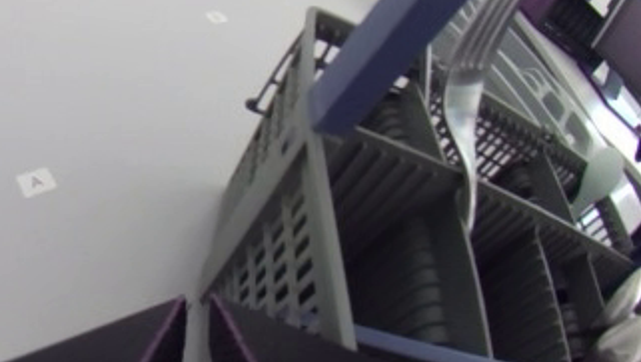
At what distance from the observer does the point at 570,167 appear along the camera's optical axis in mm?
265

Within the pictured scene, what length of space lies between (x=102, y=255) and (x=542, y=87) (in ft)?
2.071

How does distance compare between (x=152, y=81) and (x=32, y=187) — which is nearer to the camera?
(x=32, y=187)

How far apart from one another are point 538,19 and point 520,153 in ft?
4.050

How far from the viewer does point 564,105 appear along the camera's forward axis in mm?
646

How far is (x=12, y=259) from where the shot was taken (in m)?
0.165

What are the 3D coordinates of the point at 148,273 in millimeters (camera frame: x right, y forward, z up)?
(-79, 198, -43)

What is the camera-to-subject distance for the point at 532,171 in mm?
252

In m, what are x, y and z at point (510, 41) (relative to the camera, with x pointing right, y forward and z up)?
(0.341, 0.715, 0.237)

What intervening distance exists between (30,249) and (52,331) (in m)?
0.042

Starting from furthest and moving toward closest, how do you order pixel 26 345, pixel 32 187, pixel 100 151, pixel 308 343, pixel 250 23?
pixel 250 23 > pixel 100 151 > pixel 32 187 > pixel 26 345 > pixel 308 343

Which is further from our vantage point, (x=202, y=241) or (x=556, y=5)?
(x=556, y=5)

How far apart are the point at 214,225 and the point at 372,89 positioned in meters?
0.139

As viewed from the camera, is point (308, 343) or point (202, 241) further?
point (202, 241)

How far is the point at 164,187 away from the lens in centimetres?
23.3

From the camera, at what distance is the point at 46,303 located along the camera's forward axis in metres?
0.162

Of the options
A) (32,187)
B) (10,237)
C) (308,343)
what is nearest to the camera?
(308,343)

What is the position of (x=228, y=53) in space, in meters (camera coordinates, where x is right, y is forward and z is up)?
(-0.069, 0.342, 0.101)

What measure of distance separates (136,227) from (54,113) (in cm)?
8.9

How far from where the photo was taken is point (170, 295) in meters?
0.197

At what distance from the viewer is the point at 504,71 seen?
1.854ft

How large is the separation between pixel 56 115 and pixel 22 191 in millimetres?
58

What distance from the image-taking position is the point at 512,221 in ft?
0.689
